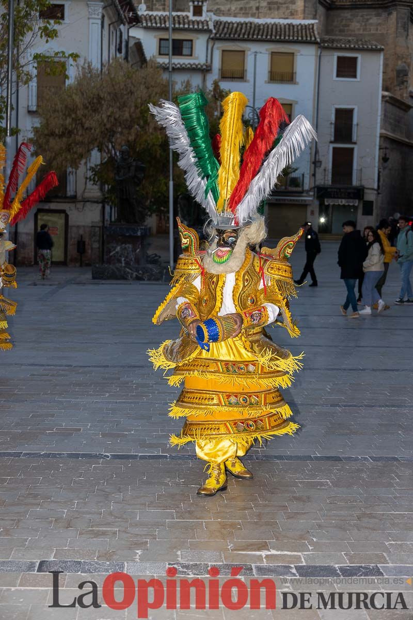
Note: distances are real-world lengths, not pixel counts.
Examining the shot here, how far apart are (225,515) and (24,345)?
6629 mm

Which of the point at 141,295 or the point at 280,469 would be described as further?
the point at 141,295

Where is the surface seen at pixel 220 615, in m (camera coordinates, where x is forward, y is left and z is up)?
(3.80, -0.06, -1.40)

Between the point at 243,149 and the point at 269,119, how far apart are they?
84 centimetres

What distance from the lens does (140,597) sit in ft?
12.9

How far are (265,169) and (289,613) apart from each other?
2.91 metres

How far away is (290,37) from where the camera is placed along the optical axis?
4500 centimetres

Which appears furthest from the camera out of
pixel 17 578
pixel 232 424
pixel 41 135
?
pixel 41 135

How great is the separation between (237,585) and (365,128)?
45.6 metres

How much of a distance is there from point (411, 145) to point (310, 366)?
148ft

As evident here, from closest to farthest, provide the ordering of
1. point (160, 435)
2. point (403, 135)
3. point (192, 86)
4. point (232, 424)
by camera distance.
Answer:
1. point (232, 424)
2. point (160, 435)
3. point (192, 86)
4. point (403, 135)

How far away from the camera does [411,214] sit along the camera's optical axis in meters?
53.9

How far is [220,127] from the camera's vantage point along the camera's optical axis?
5.81 m

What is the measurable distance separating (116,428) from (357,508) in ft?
8.17

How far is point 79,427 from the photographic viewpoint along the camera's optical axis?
7.02 meters

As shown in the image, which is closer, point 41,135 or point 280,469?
point 280,469

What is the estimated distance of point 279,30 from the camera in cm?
4581

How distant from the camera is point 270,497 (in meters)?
5.38

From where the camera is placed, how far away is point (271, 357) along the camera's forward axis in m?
5.49

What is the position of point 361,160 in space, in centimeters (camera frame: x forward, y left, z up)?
(4725, -885, 850)

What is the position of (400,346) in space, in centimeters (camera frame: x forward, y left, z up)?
(1174, -276, -52)

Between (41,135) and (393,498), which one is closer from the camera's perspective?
(393,498)

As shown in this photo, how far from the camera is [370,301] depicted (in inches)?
604
